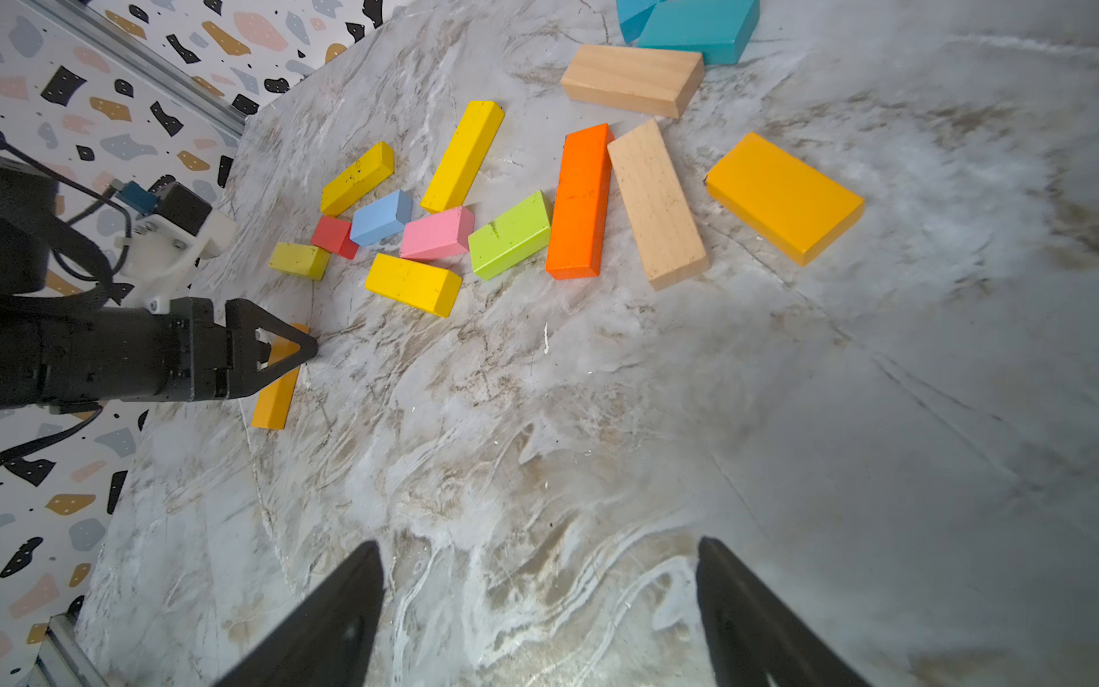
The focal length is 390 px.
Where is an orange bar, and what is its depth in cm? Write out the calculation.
Location: (574, 261)
Edge pixels: (571, 278), (588, 128)
Span in the image = √((588 - 571)² + (278 - 128)²) = 151 px
True span ≈ 9.0 cm
Depth = focal length · true span / span in the image = 390 · 9.0 / 151 = 23.2 cm
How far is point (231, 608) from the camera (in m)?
0.312
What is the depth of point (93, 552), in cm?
52.6
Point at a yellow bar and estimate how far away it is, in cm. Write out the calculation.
Location: (482, 118)
Edge pixels: (437, 211), (491, 101)
Span in the image = √((491 - 437)² + (211 - 101)²) = 123 px
True span ≈ 8.9 cm
Depth = focal length · true span / span in the image = 390 · 8.9 / 123 = 28.2 cm
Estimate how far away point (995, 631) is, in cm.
11.8
